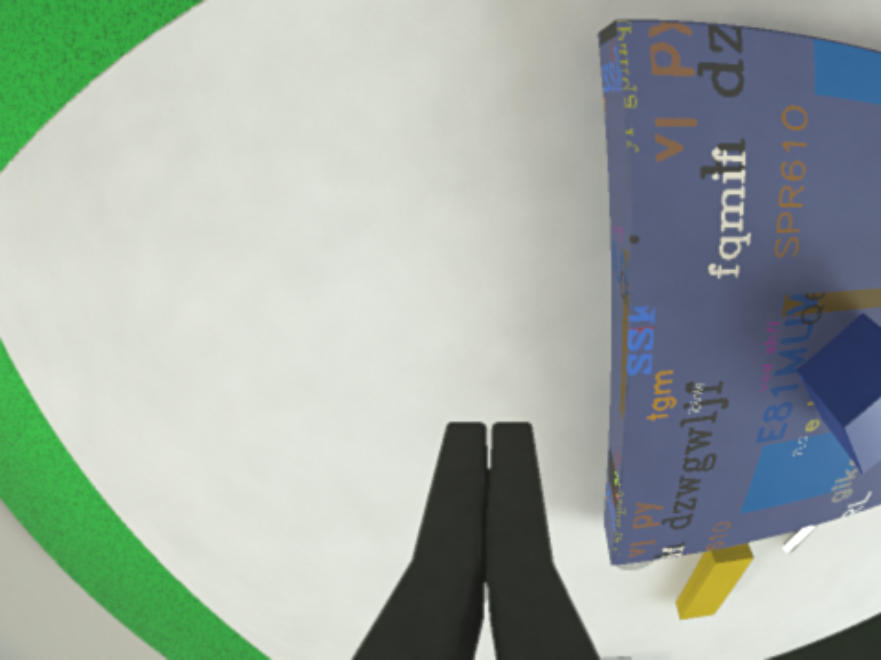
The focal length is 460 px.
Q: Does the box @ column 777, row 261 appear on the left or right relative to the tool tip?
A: right
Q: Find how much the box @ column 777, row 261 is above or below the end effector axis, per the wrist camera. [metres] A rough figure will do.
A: 0.03 up
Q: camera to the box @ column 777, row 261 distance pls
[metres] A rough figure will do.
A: 0.12
